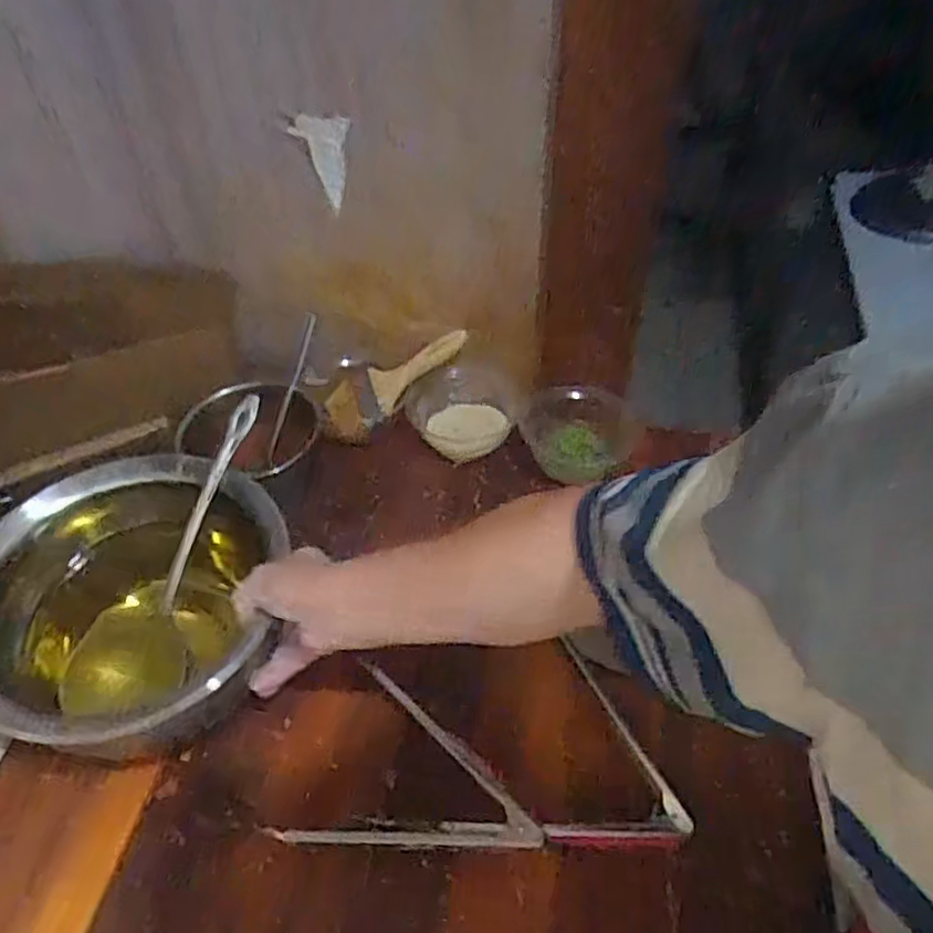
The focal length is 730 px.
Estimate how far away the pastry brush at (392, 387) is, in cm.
88.9
